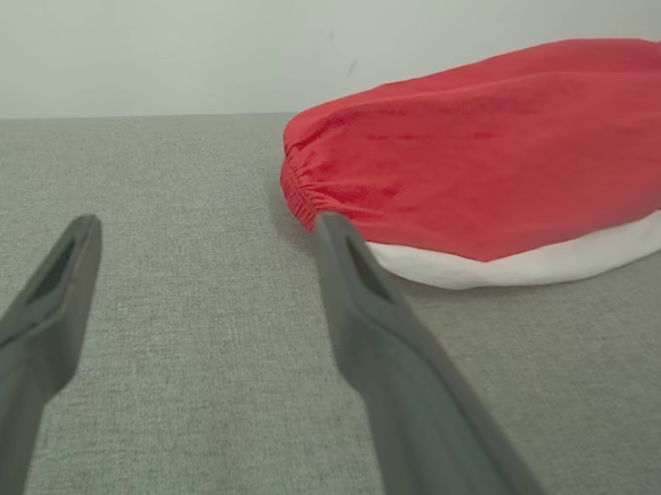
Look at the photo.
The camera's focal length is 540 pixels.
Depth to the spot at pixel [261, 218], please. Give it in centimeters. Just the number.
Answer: 31.5
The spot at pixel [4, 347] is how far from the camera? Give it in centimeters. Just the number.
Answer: 6.8
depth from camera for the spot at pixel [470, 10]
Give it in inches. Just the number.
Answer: 26.2
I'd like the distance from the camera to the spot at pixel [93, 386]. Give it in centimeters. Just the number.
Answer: 20.9
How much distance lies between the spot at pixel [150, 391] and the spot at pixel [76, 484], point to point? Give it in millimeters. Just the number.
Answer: 45
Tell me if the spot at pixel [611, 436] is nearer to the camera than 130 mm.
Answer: No.
